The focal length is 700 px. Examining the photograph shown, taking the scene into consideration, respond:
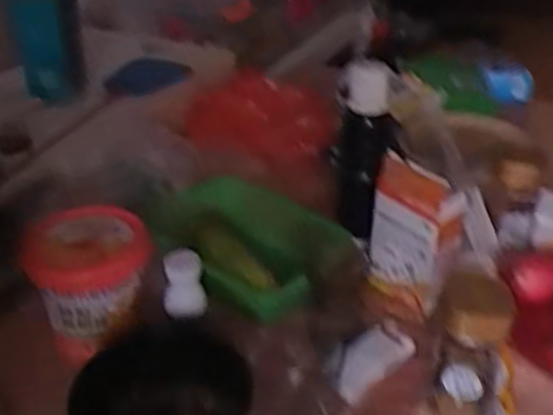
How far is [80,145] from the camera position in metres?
1.027

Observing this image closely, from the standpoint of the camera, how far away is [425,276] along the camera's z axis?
2.695 feet

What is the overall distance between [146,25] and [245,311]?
87.8 centimetres

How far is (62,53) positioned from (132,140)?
0.669ft

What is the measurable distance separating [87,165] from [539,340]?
2.115 ft

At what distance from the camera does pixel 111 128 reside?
1.055 m

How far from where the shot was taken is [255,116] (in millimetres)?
1090

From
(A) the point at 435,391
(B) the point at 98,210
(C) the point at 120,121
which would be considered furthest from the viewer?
(C) the point at 120,121

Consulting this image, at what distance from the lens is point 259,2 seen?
1.445 meters

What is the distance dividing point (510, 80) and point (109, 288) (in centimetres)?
92.2

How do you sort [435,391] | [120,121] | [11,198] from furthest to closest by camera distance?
1. [120,121]
2. [11,198]
3. [435,391]

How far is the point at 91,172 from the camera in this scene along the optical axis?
1.016m

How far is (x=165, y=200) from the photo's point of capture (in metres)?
0.963

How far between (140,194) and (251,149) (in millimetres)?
194

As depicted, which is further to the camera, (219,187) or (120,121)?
(120,121)

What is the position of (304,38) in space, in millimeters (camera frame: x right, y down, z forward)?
(66, -398, 1625)

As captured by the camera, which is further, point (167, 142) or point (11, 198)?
point (167, 142)

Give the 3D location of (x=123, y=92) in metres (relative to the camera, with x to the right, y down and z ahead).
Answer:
(-0.261, -0.196, 1.172)

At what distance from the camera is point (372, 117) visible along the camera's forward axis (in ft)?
2.901

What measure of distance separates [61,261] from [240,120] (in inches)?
17.13

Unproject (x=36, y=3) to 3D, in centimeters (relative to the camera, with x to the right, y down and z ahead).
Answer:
(-36.4, -31.0, 103.5)

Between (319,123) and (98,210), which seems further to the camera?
(319,123)

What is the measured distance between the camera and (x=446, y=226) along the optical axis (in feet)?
2.637
